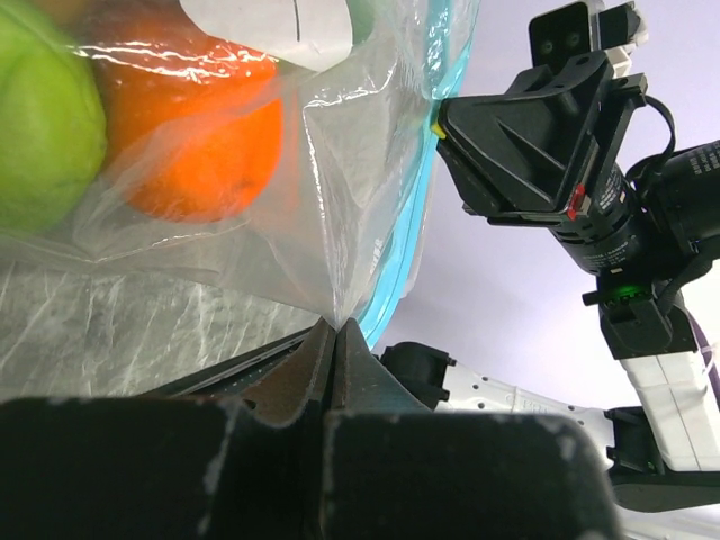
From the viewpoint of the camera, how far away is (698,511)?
1.730 feet

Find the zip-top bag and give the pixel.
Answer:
(339, 170)

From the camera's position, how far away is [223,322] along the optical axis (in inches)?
12.75

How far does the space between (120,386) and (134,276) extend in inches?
2.39

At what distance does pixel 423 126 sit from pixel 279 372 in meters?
0.137

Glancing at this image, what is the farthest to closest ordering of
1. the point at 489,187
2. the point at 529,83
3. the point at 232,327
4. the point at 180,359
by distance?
1. the point at 232,327
2. the point at 180,359
3. the point at 529,83
4. the point at 489,187

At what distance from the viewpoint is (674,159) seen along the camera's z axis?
0.899 feet

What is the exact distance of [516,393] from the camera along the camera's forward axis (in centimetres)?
49.9

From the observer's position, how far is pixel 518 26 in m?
0.737

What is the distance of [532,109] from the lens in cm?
22.7

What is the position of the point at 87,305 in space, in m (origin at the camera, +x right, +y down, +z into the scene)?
(-0.128, 0.015, 0.207)

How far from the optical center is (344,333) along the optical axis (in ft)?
0.406

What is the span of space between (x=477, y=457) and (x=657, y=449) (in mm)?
539

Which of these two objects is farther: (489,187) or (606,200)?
(606,200)

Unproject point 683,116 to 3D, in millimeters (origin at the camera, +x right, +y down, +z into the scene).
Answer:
(507, -244, 679)

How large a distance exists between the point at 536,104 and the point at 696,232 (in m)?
0.137

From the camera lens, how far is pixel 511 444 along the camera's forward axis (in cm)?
3.2

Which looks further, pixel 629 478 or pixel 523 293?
pixel 523 293
